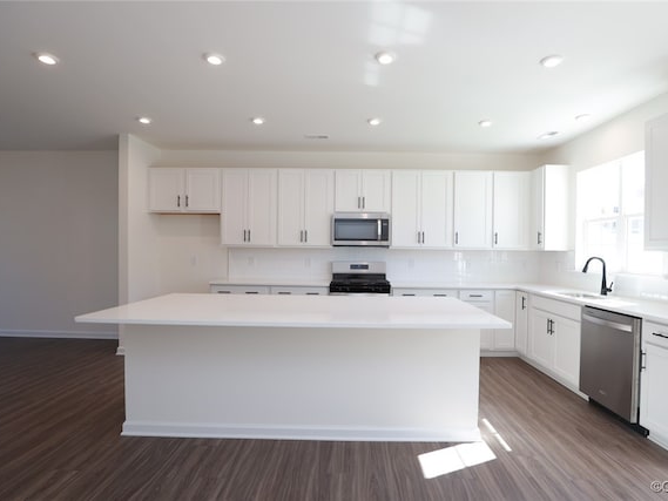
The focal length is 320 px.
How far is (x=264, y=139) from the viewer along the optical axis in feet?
13.6

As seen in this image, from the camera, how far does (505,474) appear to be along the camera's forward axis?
6.25 feet

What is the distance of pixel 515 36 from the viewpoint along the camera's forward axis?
78.0 inches

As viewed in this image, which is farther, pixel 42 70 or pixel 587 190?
pixel 587 190

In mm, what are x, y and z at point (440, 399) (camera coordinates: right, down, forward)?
(761, 1056, 2267)

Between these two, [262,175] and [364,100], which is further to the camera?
[262,175]

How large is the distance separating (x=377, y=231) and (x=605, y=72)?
264cm

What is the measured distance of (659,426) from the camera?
2.10 meters

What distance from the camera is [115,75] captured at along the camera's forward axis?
8.82 ft

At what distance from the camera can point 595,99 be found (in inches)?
109

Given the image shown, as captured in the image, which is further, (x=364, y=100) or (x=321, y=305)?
(x=364, y=100)

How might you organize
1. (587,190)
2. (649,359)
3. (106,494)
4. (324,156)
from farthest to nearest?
(324,156) > (587,190) > (649,359) > (106,494)

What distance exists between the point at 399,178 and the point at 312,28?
2.55m

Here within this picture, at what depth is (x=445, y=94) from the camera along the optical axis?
278cm

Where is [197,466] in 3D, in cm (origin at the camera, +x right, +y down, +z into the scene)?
(-83, 133, 204)

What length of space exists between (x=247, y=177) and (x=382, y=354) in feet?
10.3

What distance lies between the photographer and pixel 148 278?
4.59 meters

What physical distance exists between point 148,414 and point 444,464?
2067mm

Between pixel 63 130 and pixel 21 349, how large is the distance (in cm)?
290

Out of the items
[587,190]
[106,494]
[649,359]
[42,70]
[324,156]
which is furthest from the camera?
[324,156]

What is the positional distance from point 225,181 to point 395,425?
11.8 feet

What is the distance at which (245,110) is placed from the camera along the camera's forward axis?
3289 millimetres

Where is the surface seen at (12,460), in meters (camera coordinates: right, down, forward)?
(-2.03, 1.33, 2.16)
